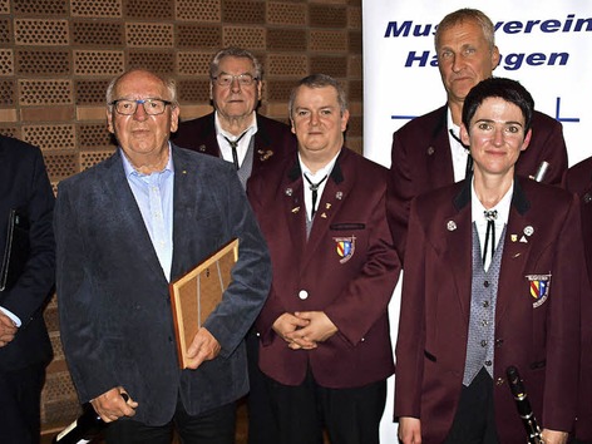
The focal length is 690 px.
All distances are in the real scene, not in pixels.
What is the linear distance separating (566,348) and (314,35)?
2984mm

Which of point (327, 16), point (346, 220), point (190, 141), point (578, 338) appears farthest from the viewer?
point (327, 16)

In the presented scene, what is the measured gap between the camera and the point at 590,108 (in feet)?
11.6

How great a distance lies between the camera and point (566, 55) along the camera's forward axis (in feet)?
11.7

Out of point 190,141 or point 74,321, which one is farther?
point 190,141

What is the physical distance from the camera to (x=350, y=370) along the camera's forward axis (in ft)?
8.68

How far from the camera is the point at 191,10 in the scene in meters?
4.16

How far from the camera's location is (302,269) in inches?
105

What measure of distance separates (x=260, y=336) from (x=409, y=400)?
2.32 feet

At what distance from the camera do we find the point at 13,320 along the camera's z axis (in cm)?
280

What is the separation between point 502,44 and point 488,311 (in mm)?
2000

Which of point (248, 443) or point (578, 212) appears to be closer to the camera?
point (578, 212)

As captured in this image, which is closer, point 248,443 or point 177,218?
point 177,218

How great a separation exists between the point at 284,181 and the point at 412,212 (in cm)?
63

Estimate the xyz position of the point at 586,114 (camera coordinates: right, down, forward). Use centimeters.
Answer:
(151, -56, 355)

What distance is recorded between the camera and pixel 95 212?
7.60ft

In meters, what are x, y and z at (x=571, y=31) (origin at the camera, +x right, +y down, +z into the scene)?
(1.43, -0.98, 3.54)

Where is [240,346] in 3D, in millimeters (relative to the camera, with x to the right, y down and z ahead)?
(-209, 468, 2574)

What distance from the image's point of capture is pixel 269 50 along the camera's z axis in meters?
4.43

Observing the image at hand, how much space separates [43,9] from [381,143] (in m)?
2.03

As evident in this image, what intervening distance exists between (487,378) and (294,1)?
3027mm

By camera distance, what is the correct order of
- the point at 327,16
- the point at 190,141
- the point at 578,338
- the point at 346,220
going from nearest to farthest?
the point at 578,338 → the point at 346,220 → the point at 190,141 → the point at 327,16

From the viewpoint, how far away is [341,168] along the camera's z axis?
2.75 meters
